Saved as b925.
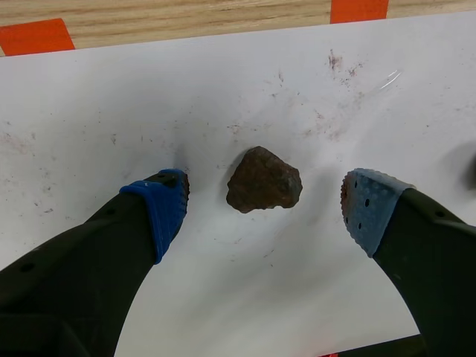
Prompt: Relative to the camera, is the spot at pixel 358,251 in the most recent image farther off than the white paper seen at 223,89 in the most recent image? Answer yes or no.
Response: Yes.

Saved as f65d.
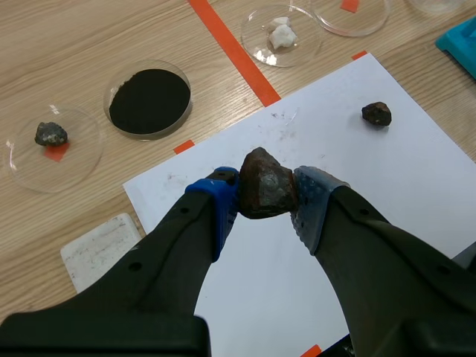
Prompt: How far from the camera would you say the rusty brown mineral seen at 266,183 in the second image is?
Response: 123 millimetres.

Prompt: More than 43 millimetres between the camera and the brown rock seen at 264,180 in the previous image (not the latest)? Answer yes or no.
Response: Yes.

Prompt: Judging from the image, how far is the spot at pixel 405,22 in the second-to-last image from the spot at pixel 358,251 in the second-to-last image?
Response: 108 millimetres.

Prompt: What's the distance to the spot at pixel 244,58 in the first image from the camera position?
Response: 98 millimetres.

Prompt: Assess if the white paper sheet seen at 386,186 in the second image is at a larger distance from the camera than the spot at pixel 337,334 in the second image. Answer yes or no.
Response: Yes.

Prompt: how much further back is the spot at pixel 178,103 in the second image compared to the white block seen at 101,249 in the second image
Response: 58 millimetres.

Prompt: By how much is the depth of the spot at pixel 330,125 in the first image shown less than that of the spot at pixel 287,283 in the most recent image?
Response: 128 millimetres.

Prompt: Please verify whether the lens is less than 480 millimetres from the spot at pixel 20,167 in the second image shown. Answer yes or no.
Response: Yes.

